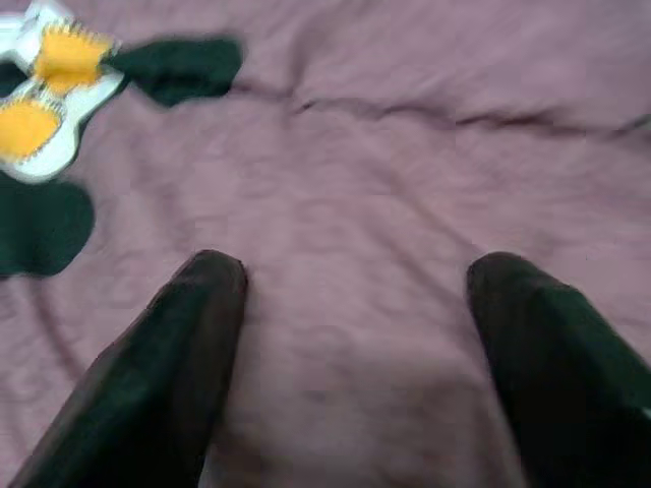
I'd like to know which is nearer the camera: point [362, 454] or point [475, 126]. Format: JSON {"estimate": "point [362, 454]"}
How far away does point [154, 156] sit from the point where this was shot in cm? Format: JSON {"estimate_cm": 13.1}
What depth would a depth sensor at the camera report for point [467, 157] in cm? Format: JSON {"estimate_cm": 11.6}
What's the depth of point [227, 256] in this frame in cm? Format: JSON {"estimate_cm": 9.7}
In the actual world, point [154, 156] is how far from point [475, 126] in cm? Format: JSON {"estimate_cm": 9.8}
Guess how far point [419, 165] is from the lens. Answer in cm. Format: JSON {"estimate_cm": 11.6}
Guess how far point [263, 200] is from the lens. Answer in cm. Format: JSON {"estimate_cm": 11.7}
